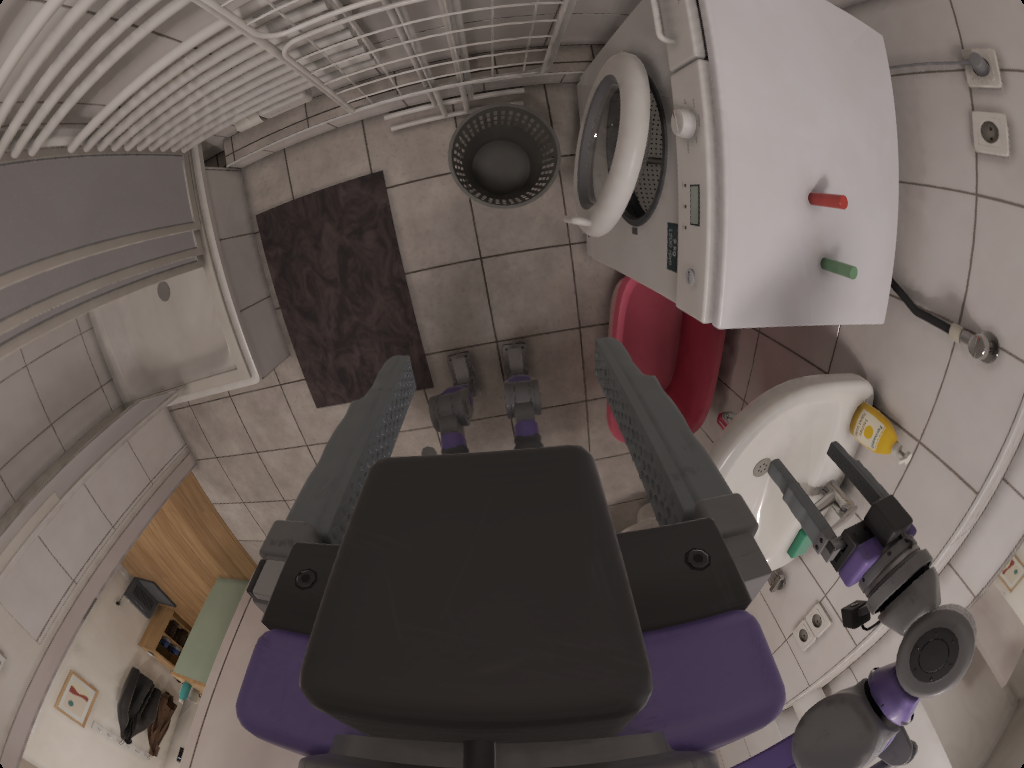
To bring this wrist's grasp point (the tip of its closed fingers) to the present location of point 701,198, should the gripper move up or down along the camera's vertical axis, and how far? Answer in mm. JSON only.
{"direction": "up", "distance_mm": 250}

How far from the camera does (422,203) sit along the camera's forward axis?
1136 millimetres

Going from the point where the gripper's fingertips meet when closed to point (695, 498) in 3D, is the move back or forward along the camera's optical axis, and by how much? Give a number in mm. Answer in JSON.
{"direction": "back", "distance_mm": 91}

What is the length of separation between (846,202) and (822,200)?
39 millimetres

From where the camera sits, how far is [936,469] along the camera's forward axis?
1.325ft

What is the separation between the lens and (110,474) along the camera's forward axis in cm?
95.0

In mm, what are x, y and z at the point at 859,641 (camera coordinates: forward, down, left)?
(506, 631, -851)

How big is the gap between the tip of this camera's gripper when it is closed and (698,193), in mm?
467

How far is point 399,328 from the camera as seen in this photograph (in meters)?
1.312

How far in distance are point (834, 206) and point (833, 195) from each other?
16 millimetres

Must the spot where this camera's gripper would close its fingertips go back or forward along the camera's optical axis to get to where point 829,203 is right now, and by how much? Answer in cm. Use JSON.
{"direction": "forward", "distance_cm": 19.7}

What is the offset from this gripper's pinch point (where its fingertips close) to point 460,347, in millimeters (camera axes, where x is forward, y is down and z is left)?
(1197, -122, 181)

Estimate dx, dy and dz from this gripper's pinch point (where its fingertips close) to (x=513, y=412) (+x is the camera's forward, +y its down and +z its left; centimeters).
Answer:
(81.5, 8.2, -0.8)

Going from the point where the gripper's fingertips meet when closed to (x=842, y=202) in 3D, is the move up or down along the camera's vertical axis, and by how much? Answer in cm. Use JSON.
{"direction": "up", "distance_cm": 23.8}

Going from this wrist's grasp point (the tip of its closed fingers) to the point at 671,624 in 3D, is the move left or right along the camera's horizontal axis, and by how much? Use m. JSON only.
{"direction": "right", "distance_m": 0.027}

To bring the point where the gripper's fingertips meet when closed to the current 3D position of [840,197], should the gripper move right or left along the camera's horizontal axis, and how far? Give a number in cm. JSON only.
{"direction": "right", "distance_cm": 44.9}

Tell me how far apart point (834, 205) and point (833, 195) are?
15 millimetres

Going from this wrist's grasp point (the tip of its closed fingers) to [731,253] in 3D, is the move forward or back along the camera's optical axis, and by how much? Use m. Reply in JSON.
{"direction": "forward", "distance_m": 0.275}

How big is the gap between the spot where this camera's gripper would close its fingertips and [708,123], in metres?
0.483

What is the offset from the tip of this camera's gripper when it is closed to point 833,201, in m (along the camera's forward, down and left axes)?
(0.187, -0.242, -0.447)
